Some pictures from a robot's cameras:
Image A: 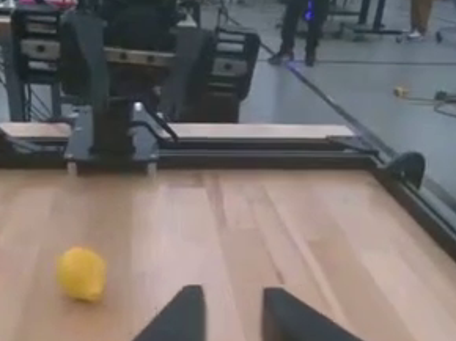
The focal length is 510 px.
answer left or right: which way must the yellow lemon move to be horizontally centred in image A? Right.
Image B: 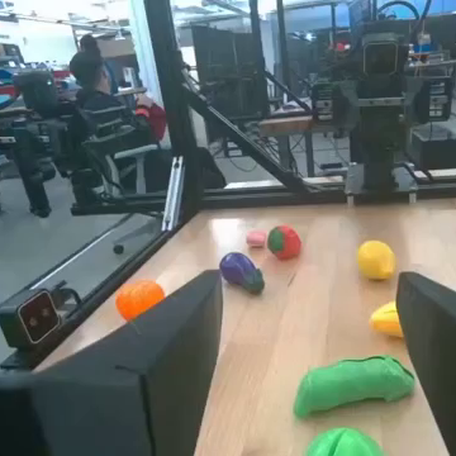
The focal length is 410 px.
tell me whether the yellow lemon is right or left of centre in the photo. Right.
